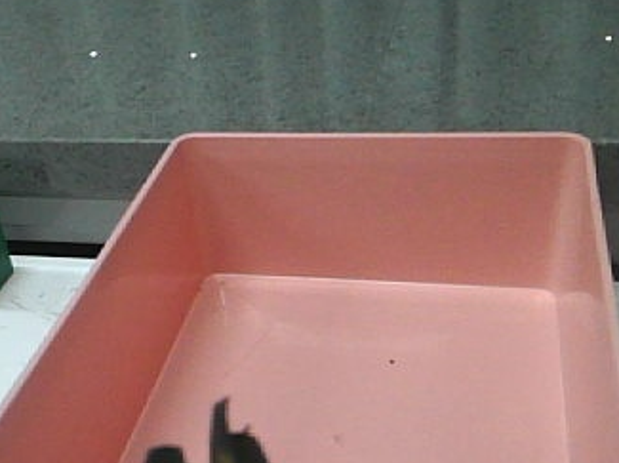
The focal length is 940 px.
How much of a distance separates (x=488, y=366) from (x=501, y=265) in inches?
3.08

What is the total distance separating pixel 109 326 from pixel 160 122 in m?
0.195

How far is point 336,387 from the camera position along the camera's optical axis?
0.520 meters

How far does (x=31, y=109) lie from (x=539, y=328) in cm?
36.9

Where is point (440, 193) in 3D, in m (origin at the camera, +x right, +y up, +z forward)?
(0.076, 0.022, 0.568)

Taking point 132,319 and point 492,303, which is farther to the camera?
point 492,303

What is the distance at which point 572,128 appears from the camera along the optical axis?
1.886 ft

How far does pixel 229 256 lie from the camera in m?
0.612

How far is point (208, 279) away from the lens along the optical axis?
614 millimetres

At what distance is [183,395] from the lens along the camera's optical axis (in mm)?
518

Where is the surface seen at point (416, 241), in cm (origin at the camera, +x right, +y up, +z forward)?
(6.4, -0.6, 58.6)

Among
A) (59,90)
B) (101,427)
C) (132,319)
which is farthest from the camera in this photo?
(59,90)

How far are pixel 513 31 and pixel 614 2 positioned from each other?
9.1cm

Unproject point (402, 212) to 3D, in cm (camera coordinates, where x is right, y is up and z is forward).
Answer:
(5.5, 1.1, 57.8)

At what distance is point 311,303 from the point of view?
0.586 metres

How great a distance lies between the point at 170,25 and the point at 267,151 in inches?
10.05

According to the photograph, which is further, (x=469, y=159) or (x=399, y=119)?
(x=399, y=119)

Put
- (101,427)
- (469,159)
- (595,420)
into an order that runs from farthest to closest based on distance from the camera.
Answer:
(469,159), (101,427), (595,420)

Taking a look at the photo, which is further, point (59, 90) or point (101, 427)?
point (59, 90)

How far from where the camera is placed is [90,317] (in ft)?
1.453

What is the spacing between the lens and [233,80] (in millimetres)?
670

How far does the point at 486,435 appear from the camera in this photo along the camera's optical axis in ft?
1.596

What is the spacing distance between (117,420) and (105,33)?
0.404m
